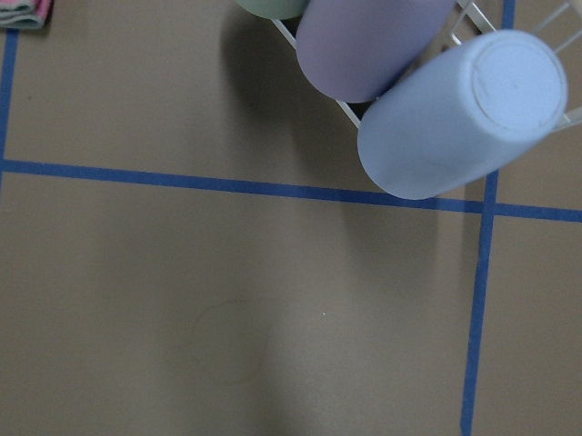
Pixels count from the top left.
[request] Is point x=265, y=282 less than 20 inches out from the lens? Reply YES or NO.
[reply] YES.
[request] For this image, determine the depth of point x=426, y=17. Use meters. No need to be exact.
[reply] I'd say 0.22 meters.
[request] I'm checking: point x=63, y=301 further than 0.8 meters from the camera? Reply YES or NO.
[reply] NO.
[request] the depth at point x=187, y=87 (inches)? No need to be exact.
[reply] Close to 13 inches.
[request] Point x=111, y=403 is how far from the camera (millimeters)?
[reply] Somewhere near 350 millimeters.
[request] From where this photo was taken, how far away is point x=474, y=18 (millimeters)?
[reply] Around 353 millimeters.
